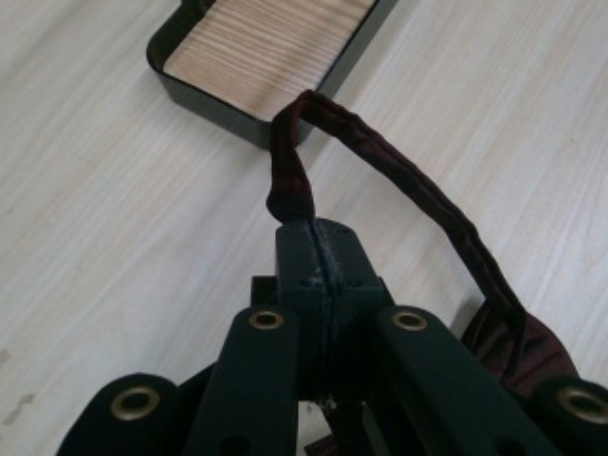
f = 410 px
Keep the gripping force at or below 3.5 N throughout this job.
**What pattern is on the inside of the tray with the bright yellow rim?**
Wood-grain stripes, but the rim is dark, not yellow.

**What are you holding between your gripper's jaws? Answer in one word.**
Strap

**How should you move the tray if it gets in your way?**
Grip its raised rim and slide it gently.

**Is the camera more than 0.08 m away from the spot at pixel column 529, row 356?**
Yep.

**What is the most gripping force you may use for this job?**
You may use at most 3.5 N of gripping force.

